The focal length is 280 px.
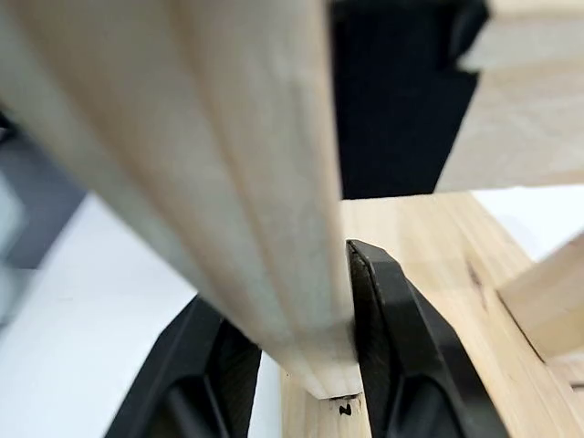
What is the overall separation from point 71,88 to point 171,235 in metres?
0.022

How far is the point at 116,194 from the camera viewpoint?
0.038 m

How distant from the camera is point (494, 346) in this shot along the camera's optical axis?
0.147 m

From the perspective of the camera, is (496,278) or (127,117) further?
(496,278)

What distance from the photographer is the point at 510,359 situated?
5.61 inches

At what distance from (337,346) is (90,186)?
6.2 centimetres

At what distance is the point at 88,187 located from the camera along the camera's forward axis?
0.123ft

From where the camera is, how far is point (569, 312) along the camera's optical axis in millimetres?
129

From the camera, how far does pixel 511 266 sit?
180 mm

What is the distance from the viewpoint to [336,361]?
7.9 centimetres

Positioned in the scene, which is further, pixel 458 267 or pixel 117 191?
pixel 458 267

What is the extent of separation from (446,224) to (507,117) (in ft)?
0.593

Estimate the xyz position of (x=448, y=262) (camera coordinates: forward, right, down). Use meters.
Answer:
(0.182, 0.095, 0.020)

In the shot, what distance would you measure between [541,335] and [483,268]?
0.048 meters

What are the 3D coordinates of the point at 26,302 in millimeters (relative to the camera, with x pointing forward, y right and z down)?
(205, -207, 52)

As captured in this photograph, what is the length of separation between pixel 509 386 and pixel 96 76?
0.186 m

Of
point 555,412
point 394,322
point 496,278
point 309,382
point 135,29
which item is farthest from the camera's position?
point 496,278

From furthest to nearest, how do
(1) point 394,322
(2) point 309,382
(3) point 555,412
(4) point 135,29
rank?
(3) point 555,412 → (2) point 309,382 → (1) point 394,322 → (4) point 135,29

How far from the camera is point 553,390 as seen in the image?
0.435 feet

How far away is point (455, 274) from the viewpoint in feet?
0.579

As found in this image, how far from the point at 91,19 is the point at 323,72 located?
0.023 m

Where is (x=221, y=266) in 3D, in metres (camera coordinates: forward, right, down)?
(0.050, -0.015, 0.006)

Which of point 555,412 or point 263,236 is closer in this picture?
point 263,236
